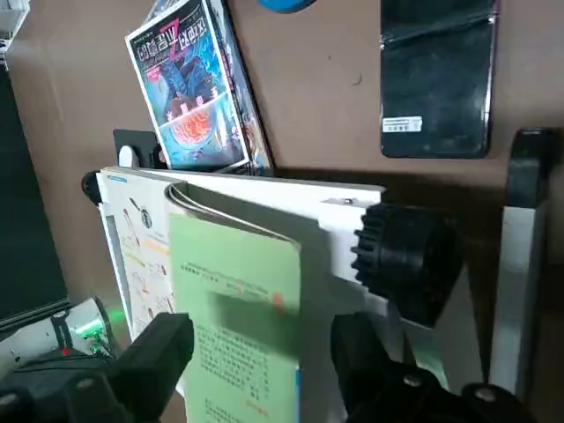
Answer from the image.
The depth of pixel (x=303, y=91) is 0.319 metres.
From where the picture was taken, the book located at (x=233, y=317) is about 0.176 metres away.
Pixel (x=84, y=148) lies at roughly 0.908 metres from the camera.
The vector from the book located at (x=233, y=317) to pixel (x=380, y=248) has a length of 0.086 metres.
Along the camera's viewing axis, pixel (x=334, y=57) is 0.287 metres out.
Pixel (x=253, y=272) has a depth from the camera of 0.160 metres.
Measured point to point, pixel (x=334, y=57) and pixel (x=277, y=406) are 0.261 metres apart.
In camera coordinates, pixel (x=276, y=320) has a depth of 0.159 metres.
